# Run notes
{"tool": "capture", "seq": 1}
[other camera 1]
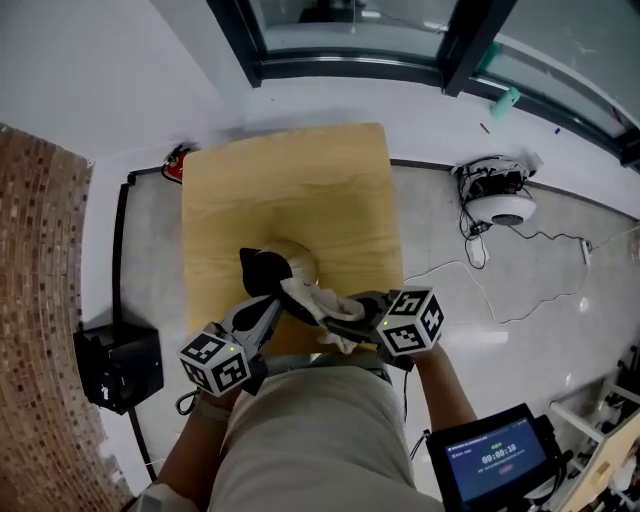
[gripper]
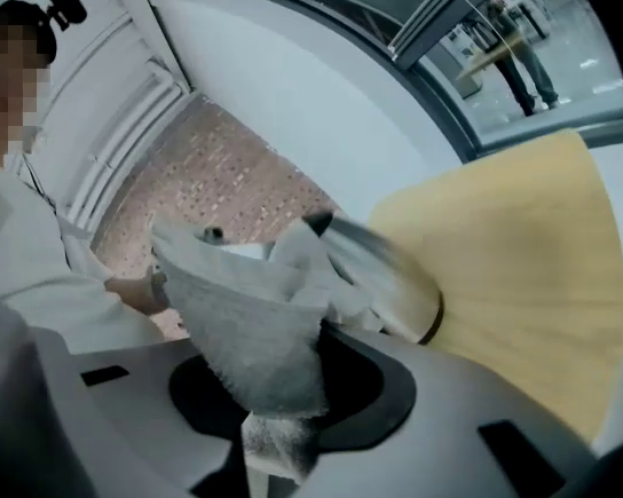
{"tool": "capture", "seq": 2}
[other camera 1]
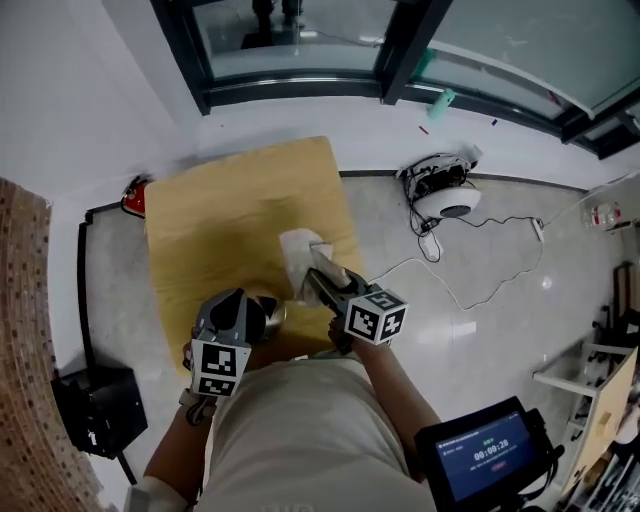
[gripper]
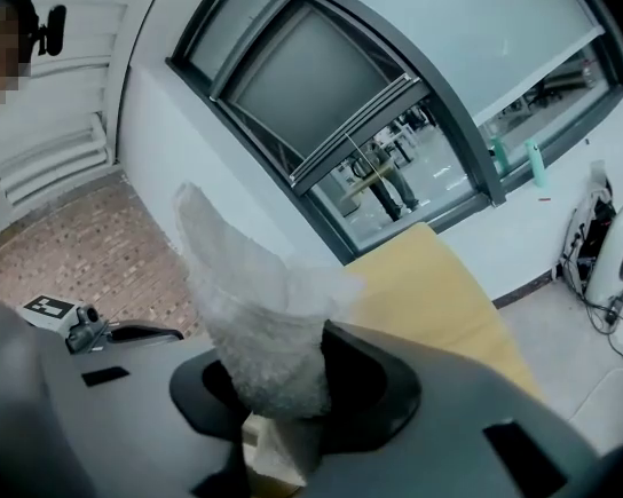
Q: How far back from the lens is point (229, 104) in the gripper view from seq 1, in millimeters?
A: 1147
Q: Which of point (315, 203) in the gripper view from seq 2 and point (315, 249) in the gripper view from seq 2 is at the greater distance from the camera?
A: point (315, 203) in the gripper view from seq 2
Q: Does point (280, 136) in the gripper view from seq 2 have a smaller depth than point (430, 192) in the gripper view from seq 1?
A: no
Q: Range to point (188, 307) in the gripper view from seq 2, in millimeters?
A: 1230
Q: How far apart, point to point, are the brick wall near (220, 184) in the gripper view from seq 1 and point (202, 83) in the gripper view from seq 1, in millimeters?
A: 1025
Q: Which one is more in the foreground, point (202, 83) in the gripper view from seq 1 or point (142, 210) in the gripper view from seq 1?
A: point (202, 83) in the gripper view from seq 1
